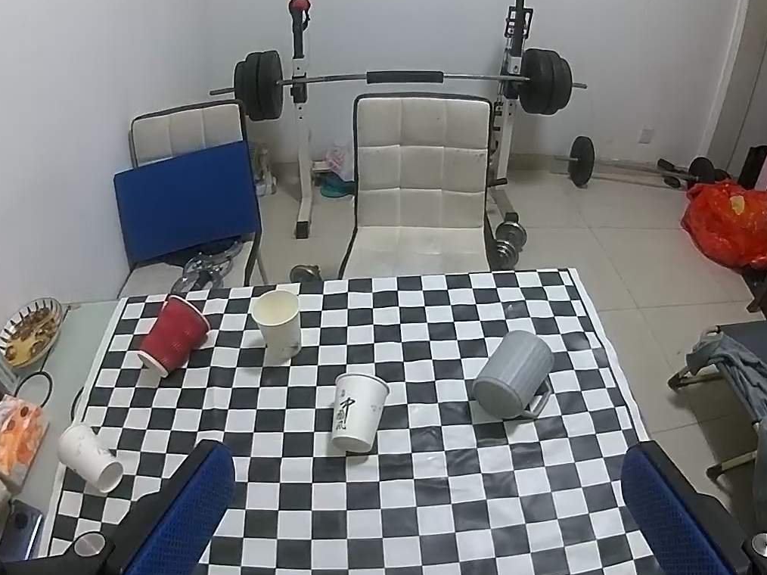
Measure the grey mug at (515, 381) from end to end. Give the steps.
True size ≈ 12.4 cm
Endpoints: (494, 415), (543, 341)
Size in pixels = √((543 − 494)² + (415 − 341)²) = 89 px
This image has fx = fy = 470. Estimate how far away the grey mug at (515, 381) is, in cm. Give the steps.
Distance = focal length × true size ÷ size in pixels = 470 × 12.4 ÷ 89 = 65.5 cm
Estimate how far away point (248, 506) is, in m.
0.537
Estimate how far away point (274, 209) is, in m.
2.301
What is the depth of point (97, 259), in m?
1.103
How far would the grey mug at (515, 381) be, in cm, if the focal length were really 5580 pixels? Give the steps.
Distance = focal length × true size ÷ size in pixels = 5580 × 12.4 ÷ 89 = 777.4 cm
